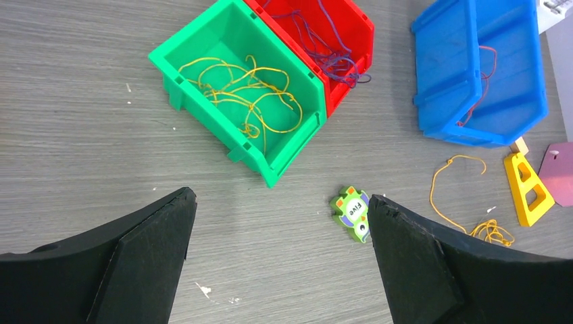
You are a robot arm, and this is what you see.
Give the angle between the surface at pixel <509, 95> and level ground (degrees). About 90°
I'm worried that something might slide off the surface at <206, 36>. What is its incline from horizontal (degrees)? About 90°
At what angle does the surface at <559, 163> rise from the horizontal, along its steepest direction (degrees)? About 81°
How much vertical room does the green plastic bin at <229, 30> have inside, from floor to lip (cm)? About 7.7 cm
